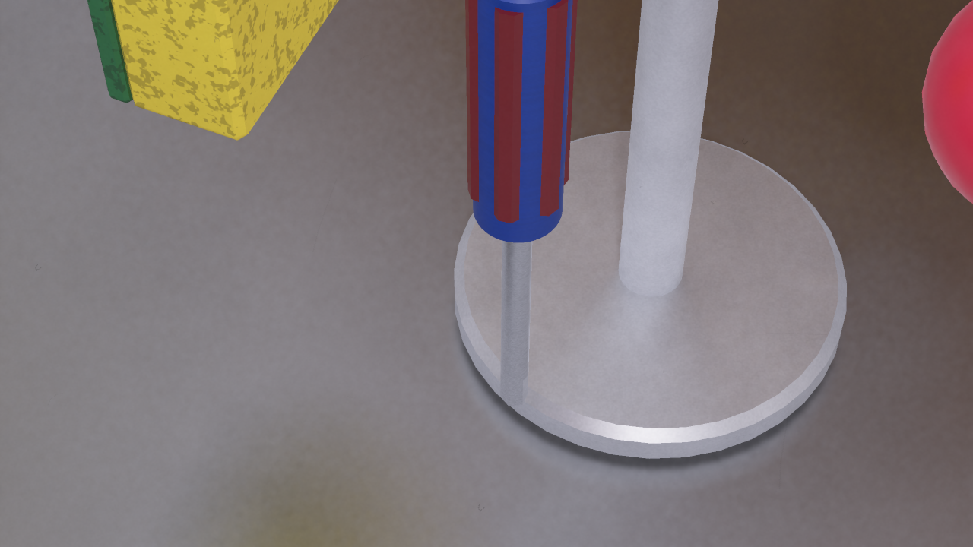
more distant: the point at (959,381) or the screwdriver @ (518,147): The point at (959,381).
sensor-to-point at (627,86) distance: 63.4 centimeters.
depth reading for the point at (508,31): 32.3 centimeters.
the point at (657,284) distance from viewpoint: 56.0 centimeters.
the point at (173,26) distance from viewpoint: 43.7 centimeters.
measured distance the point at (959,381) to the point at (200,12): 25.8 centimeters.
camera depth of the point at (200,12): 42.9 centimeters.
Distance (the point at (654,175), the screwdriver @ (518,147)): 17.9 centimeters.
